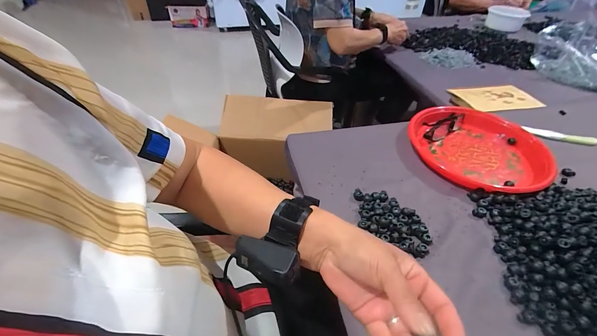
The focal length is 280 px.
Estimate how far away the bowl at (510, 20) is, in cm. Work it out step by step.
Endpoints: (488, 8), (530, 16)
Physical span ~ 20.4 cm
Span in pixels = sqrt((530 - 488)**2 + (16 - 8)**2) = 43 px
Depth = focal length * physical span / span in pixels = 280 * 20.4 / 43 = 132.8 cm
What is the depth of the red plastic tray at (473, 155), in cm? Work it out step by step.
Endpoints: (407, 133), (557, 170)
Physical span ~ 30.9 cm
Span in pixels = sqrt((557 - 407)**2 + (170 - 133)**2) = 154 px
Depth = focal length * physical span / span in pixels = 280 * 30.9 / 154 = 56.2 cm
